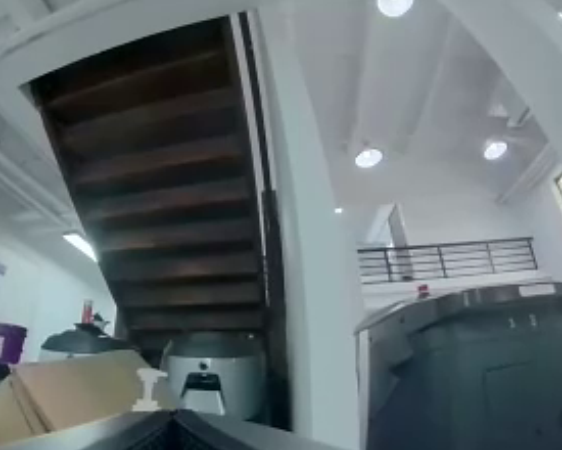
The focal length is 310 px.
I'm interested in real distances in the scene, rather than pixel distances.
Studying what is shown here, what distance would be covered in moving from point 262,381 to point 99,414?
3.476 ft

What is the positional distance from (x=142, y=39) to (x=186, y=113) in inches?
20.99

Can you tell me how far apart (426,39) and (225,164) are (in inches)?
158.04

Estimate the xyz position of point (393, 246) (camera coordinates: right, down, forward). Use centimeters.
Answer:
(220.8, 38.7, 625.0)

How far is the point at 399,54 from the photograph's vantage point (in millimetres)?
4325

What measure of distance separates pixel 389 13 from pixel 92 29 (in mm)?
3386

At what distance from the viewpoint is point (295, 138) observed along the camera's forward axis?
2.867 feet

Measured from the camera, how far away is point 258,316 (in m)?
2.229

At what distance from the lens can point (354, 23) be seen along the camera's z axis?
12.706 ft

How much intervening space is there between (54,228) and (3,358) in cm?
202.8

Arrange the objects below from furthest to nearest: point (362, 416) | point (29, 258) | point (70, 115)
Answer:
point (29, 258), point (70, 115), point (362, 416)

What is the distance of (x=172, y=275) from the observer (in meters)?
2.038

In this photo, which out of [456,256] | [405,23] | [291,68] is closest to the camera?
[291,68]

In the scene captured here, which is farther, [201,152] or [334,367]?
[201,152]

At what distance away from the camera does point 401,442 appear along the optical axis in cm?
63.7

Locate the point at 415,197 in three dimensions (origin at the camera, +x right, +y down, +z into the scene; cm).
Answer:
(259.7, -54.8, 613.9)

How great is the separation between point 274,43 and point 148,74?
2.440ft

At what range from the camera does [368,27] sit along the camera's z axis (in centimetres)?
393.0

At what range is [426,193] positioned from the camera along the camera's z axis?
238.92 inches

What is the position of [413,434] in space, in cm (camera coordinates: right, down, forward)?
(33.0, 45.2, 62.4)

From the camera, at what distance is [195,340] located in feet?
4.426

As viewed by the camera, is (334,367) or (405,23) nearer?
(334,367)

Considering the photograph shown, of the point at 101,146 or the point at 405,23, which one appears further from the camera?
the point at 405,23
